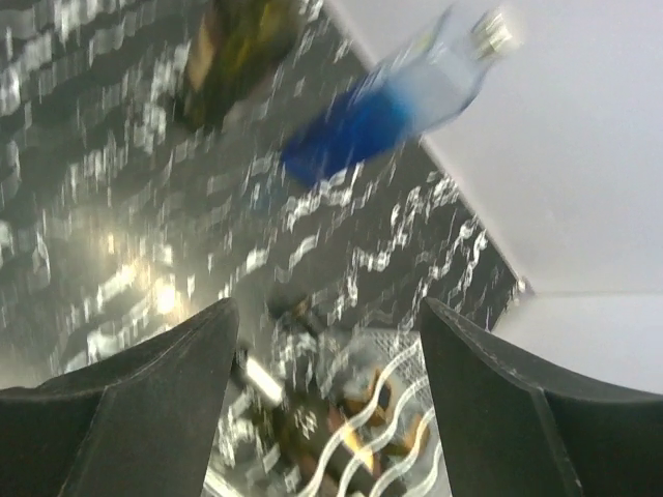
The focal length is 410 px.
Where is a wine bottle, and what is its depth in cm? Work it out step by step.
Pixel: (305, 419)
Edge pixels: (278, 442), (325, 399)
Size in pixels = sqrt((325 - 278)**2 + (442 - 399)**2) = 64 px
Real size ~ 6.7 cm
Depth = focal length * real size / size in pixels = 410 * 6.7 / 64 = 42.9 cm
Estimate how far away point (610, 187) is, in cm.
54.3
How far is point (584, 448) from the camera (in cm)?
5.4
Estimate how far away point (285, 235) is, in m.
0.515
